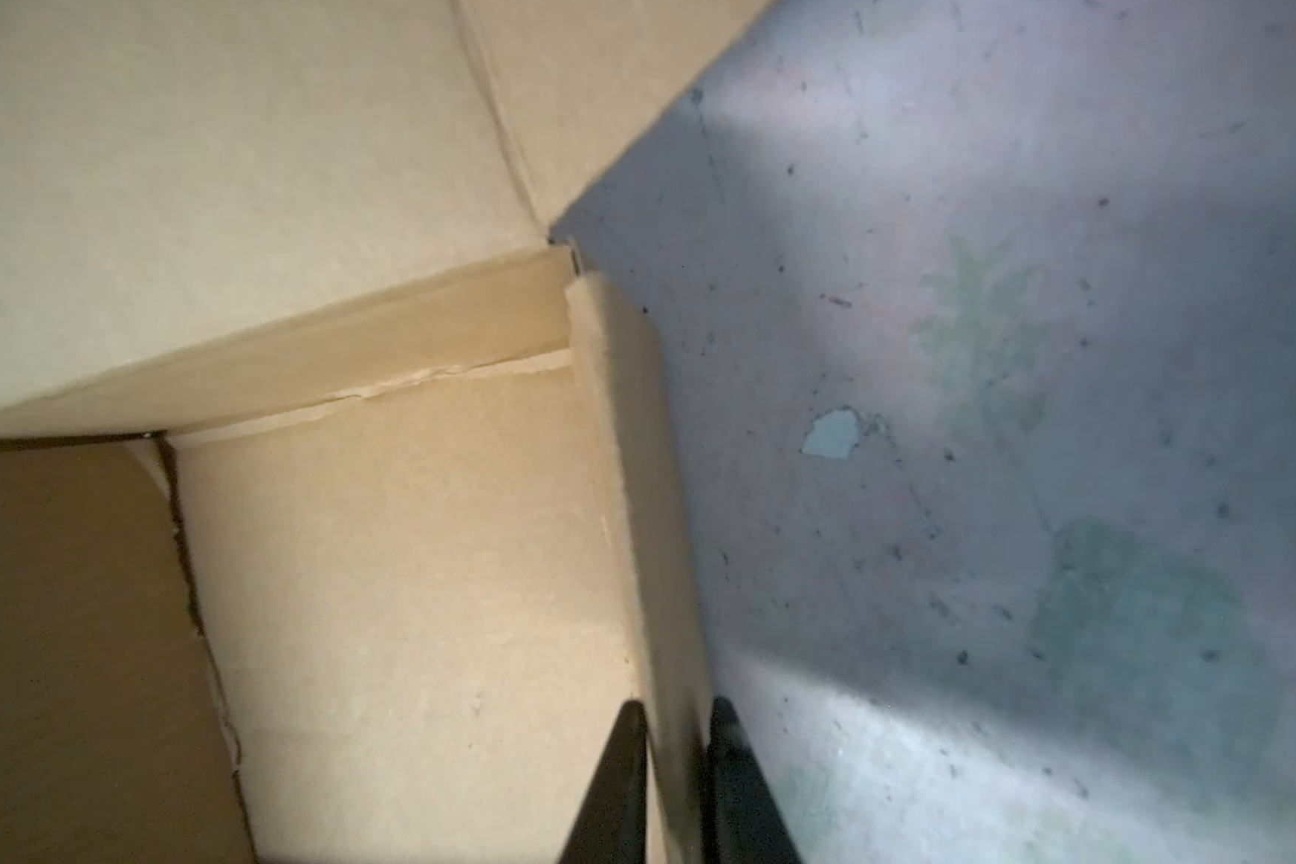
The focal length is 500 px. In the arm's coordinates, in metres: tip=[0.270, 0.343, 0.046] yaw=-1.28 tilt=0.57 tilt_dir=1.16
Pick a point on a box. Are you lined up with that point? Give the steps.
Box: at (308, 627)
Spot straight below the gripper: (719, 649)
Gap right in the image ≈ -0.128 m
Gap up in the image ≈ -0.012 m (measured parallel to the ground, though from here the point appears above the landing spot)
Image right, in the arm's axes = (cos(yaw), sin(yaw)) = (cos(-1.28), sin(-1.28)) = (0.287, -0.958)
Image up, in the arm's axes = (-sin(yaw), cos(yaw)) = (0.958, 0.287)
Move = gap right × image right + gap up × image up = -0.128 × (0.287, -0.958) + (-0.012) × (0.958, 0.287) = (-0.048, 0.119) m
Target = tip + move = (0.270, 0.343) + (-0.048, 0.119) = (0.222, 0.462) m
Length of the move = √((-0.048)² + 0.119²) = 0.128 m
Lined up (within 0.02 m)? 0.128 ≥ 0.02, so no
